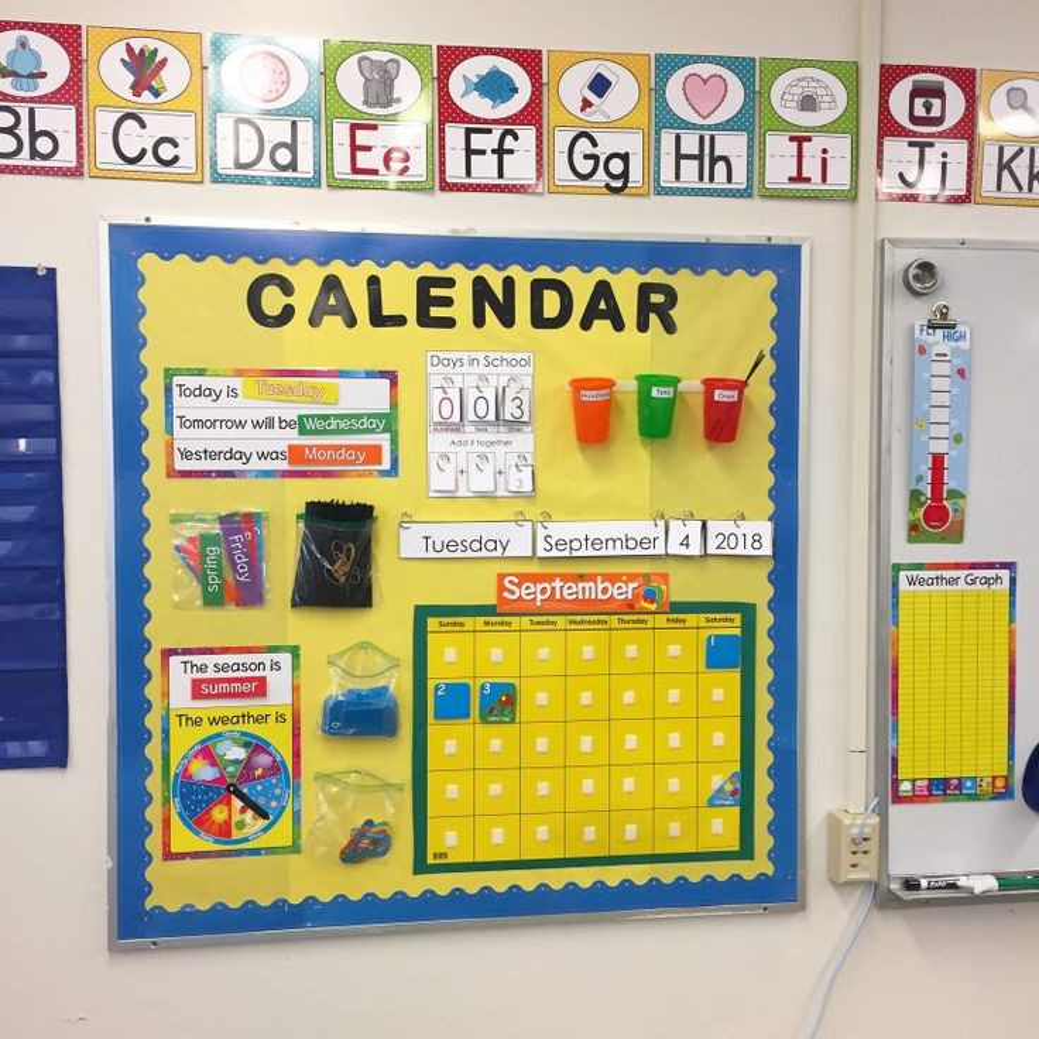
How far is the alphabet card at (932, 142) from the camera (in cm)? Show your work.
Edges: (926, 66), (926, 202)
Real span ≈ 21.9 cm
Apparent span = 202 - 66 = 136 px
Focal length ≈ 920 px
Distance from the camera = focal length · real span / apparent span = 920 · 21.9 / 136 = 148.1 cm
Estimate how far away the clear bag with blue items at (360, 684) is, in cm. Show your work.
Edges: (359, 642), (359, 738)
Real span ≈ 14.9 cm
Apparent span = 738 - 642 = 96 px
Distance from the camera = focal length · real span / apparent span = 920 · 14.9 / 96 = 142.8 cm
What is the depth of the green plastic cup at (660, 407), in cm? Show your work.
Edges: (656, 373), (656, 440)
Real span ≈ 10.2 cm
Apparent span = 440 - 373 = 67 px
Distance from the camera = focal length · real span / apparent span = 920 · 10.2 / 67 = 140.1 cm
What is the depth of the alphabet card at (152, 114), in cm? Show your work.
Edges: (142, 29), (142, 180)
Real span ≈ 22.4 cm
Apparent span = 180 - 29 = 151 px
Distance from the camera = focal length · real span / apparent span = 920 · 22.4 / 151 = 136.5 cm
